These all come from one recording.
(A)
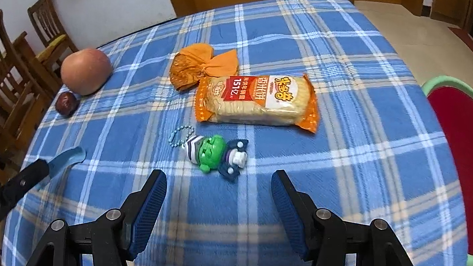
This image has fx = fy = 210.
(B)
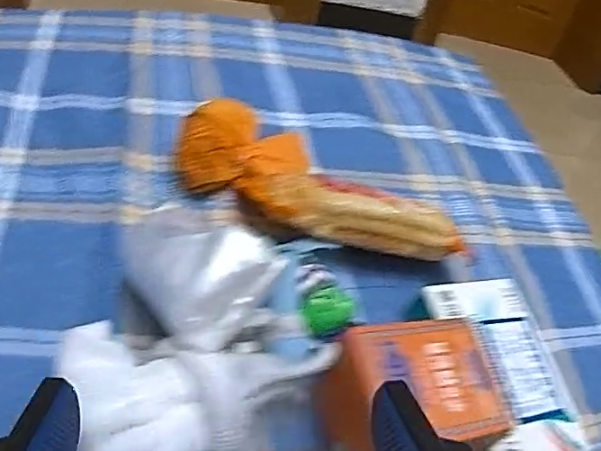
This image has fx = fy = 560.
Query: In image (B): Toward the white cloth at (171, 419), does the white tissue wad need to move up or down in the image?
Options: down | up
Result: down
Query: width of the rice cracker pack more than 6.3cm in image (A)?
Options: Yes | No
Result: No
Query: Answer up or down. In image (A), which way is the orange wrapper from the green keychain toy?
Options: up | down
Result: up
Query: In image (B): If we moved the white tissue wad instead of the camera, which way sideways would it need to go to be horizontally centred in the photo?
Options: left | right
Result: right
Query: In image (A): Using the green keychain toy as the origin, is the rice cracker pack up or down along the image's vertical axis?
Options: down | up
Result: up
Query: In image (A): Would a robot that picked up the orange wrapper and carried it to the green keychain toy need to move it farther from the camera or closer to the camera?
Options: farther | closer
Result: closer
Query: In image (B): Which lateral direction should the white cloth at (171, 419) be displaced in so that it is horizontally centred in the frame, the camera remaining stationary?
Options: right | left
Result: right
